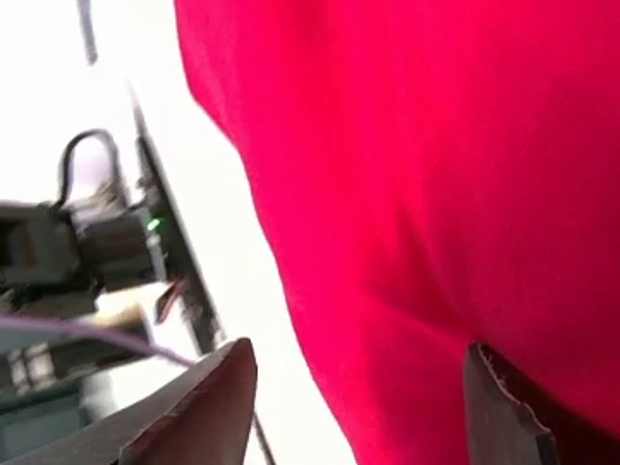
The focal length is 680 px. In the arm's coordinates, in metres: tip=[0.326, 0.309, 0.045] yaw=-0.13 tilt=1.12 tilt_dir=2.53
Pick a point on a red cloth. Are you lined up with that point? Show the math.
Red cloth: at (591, 117)
Where the gripper would land, going straight down: (392, 347)
Offset right in the image ~ 0.045 m
Offset up in the image ~ 0.060 m
Image right, in the arm's axes = (cos(yaw), sin(yaw)) = (cos(-0.13), sin(-0.13)) = (0.992, -0.130)
Image up, in the arm's axes = (-sin(yaw), cos(yaw)) = (0.130, 0.992)
Move = offset right * image right + offset up * image up = 0.045 * (0.992, -0.130) + 0.060 * (0.130, 0.992) = (0.052, 0.054) m
Goal = tip + move = (0.326, 0.309) + (0.052, 0.054) = (0.378, 0.363) m
Length of the move = sqrt(0.052**2 + 0.054**2) = 0.075 m
Lined up (within 0.02 m)? 0.075 >= 0.02, so no
